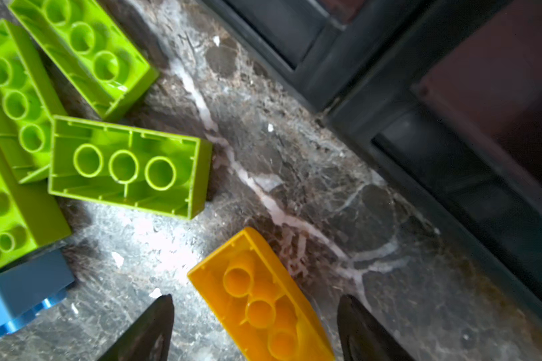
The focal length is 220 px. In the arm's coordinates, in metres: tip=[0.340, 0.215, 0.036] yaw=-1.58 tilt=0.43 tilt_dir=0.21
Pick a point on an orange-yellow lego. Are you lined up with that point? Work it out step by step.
Orange-yellow lego: pixel (241, 279)
Spot straight below the gripper: (251, 306)
Offset right in the picture ≈ -0.004 m
Offset up in the picture ≈ 0.010 m
Picture right, in the arm's axes = (cos(yaw), sin(yaw)) = (cos(-1.58), sin(-1.58)) = (-0.009, -1.000)
Picture up, in the arm's axes = (-sin(yaw), cos(yaw)) = (1.000, -0.009)
Move = offset right × picture right + offset up × picture up = -0.004 × (-0.009, -1.000) + 0.010 × (1.000, -0.009) = (0.010, 0.004) m
Target = tip + move = (0.340, 0.215) + (0.010, 0.004) = (0.350, 0.219) m
Distance to move = √(0.010² + 0.004²) = 0.011 m
Lined up (within 0.02 m)? 0.011 < 0.02, so yes
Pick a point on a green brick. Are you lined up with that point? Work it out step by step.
Green brick: pixel (137, 168)
Spot straight below the gripper: (251, 306)
Offset right in the picture ≈ -0.048 m
Offset up in the picture ≈ 0.055 m
Picture right, in the arm's axes = (cos(yaw), sin(yaw)) = (cos(-1.58), sin(-1.58)) = (-0.009, -1.000)
Picture up, in the arm's axes = (-sin(yaw), cos(yaw)) = (1.000, -0.009)
Move = offset right × picture right + offset up × picture up = -0.048 × (-0.009, -1.000) + 0.055 × (1.000, -0.009) = (0.055, 0.048) m
Target = tip + move = (0.340, 0.215) + (0.055, 0.048) = (0.395, 0.263) m
Distance to move = √(0.055² + 0.048²) = 0.073 m
Lined up (within 0.02 m)? 0.073 ≥ 0.02, so no
